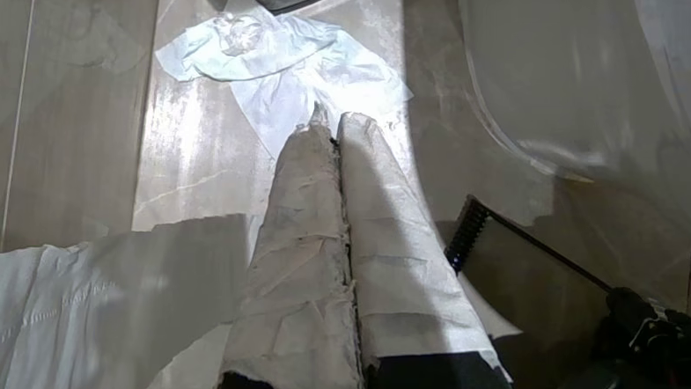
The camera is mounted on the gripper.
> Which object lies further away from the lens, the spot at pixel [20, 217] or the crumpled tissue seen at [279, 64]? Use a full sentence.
Of the spot at pixel [20, 217] and the crumpled tissue seen at [279, 64], the camera is farther from the crumpled tissue seen at [279, 64].
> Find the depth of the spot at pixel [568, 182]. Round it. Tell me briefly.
The depth at the spot at pixel [568, 182] is 65cm.
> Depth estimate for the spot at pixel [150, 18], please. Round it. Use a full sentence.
The photo places the spot at pixel [150, 18] at a depth of 58cm.
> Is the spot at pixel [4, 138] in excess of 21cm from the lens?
yes
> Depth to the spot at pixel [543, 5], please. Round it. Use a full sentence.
The spot at pixel [543, 5] has a depth from the camera of 48cm.
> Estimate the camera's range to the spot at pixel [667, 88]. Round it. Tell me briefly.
The spot at pixel [667, 88] sits 26cm from the camera.
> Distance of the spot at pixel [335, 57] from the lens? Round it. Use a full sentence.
The distance between the lens and the spot at pixel [335, 57] is 60cm.
